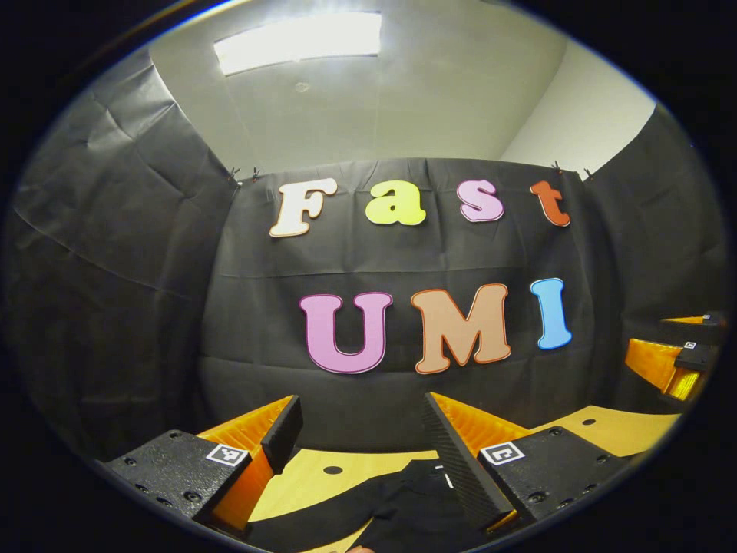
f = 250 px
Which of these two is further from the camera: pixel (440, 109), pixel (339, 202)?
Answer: Of pixel (440, 109) and pixel (339, 202), the one sitting further away is pixel (440, 109).
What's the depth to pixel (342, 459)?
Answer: Along the camera's viewing axis, pixel (342, 459) is 21.0 in out.
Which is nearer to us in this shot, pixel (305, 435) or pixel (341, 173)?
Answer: Of pixel (305, 435) and pixel (341, 173), the camera is closer to pixel (305, 435).
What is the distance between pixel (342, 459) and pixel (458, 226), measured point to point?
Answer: Between pixel (342, 459) and pixel (458, 226), the distance is 38.2 in.
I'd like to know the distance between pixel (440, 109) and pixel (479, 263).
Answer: The actual distance between pixel (440, 109) and pixel (479, 263) is close to 69.8 in.
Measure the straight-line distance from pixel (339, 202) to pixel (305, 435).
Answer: The distance of pixel (339, 202) from pixel (305, 435) is about 38.9 in.
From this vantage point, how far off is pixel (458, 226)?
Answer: Pixel (458, 226) appears at a camera distance of 32.4 in.
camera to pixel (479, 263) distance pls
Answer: The camera depth at pixel (479, 263) is 29.6 in.
